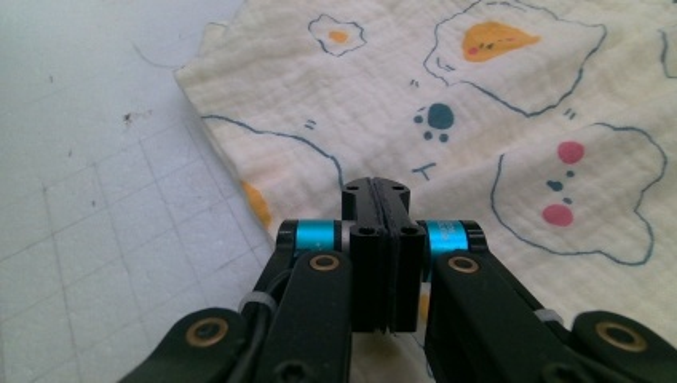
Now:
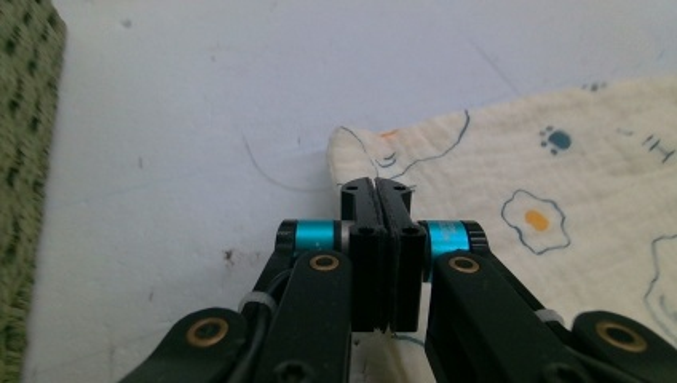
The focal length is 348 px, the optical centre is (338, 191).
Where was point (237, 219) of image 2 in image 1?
[132, 95]
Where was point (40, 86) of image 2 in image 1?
out of view
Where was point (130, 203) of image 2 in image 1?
[47, 104]
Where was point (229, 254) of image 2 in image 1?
[127, 117]
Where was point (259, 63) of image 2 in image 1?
out of view
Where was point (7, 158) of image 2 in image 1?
out of view
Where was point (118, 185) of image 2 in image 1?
[36, 96]
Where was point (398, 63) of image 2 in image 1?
out of view
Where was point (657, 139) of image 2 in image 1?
out of view
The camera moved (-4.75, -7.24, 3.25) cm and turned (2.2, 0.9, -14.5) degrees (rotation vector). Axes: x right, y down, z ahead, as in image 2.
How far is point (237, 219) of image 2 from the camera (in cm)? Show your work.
Same point in image 1: (132, 95)
Lens distortion: small
Without the rotation = (132, 95) rotated by (-2.2, -0.9, 14.5) degrees = (156, 60)
Disparity in y = 60 − 219 = -159 px
Pixels from centre = 60 − 191 = -131 px
Depth = (focal length × move down − pixels from centre × move ahead) ÷ disparity = (348 × (-7.24) − (-131) × 3.25) ÷ (-159) = (-2519.52 − (-425.75)) ÷ (-159) = -2093.77 ÷ (-159) = 13.2 cm
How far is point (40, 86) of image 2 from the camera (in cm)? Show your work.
Same point in image 1: out of view, so can't triangulate
Depth ≈ 14.0 cm
